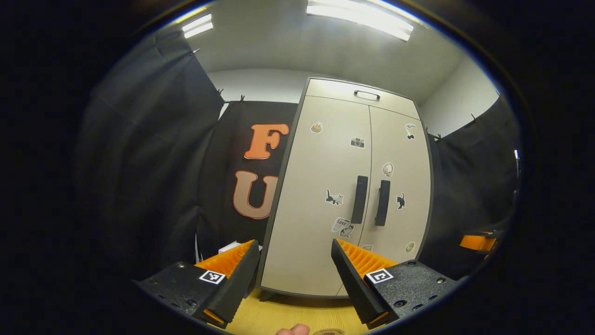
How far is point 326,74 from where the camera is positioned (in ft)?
5.794

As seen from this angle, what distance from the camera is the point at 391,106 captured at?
453 mm

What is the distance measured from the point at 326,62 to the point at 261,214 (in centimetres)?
226.1

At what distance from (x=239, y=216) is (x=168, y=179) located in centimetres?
49.8

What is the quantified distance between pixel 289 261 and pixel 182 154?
2.438 feet

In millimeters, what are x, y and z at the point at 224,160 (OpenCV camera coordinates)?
(-482, -70, 911)

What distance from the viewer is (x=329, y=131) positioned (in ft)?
1.409

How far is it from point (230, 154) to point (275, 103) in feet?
1.820

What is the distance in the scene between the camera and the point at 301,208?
1.228 ft

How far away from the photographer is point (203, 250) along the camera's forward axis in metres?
0.660

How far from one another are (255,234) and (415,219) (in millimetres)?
845

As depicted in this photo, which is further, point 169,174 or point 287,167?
point 169,174

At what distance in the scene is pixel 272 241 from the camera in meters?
0.362

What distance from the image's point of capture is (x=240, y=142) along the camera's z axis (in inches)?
37.12

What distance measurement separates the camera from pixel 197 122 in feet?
2.333

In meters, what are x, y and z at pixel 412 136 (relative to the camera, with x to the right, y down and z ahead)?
(0.412, -0.136, 0.401)

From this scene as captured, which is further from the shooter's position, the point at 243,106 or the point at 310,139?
the point at 243,106

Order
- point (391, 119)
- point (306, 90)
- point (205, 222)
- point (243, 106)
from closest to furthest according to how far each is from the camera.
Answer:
point (391, 119) → point (306, 90) → point (205, 222) → point (243, 106)

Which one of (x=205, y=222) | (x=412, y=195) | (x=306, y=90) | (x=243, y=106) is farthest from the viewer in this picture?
(x=243, y=106)

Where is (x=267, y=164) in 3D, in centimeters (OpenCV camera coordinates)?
(-17.7, -4.2, 89.8)

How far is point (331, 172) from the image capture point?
390 millimetres

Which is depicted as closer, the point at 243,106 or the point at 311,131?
the point at 311,131

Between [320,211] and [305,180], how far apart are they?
3.89 inches
